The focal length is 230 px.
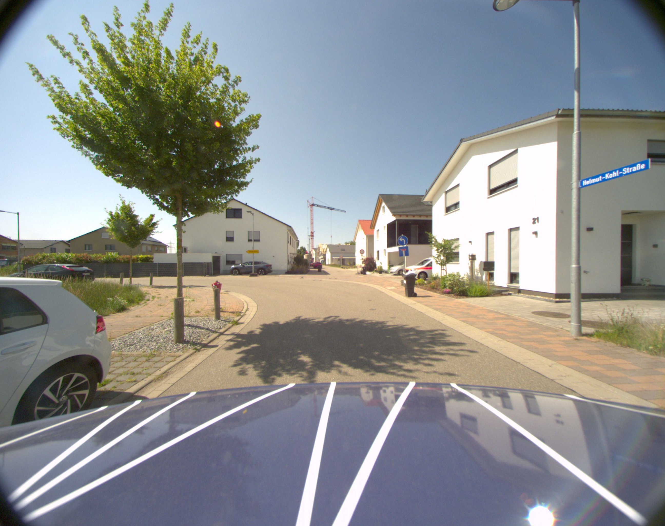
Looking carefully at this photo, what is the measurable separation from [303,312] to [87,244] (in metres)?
69.5

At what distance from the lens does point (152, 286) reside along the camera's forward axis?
51.6ft

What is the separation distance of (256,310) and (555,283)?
33.1 feet

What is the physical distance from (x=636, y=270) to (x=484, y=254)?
464 centimetres

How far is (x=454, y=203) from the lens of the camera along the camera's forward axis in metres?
13.6

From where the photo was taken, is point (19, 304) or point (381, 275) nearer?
point (19, 304)

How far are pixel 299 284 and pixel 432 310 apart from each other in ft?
36.8

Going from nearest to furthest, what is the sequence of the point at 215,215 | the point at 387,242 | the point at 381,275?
the point at 215,215, the point at 381,275, the point at 387,242

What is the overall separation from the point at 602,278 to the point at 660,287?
2.46 meters

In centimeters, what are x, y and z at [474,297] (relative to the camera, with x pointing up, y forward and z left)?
(-122, 899, -543)

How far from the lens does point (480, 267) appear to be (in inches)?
441

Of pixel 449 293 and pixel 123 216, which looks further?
pixel 123 216

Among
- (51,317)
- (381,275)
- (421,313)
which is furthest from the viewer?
(381,275)

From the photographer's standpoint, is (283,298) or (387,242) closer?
(283,298)

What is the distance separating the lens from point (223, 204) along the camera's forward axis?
602 cm

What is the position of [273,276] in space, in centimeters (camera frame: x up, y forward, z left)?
(-114, 2513, 647)

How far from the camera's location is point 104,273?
23372mm

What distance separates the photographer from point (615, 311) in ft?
21.8

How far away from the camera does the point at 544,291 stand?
7880 millimetres

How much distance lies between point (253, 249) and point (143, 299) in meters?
19.3

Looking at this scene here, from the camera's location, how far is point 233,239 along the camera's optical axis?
1130 inches

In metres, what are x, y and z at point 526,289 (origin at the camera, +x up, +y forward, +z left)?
(-0.86, 8.57, -7.06)

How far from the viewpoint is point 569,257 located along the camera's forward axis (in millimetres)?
7459
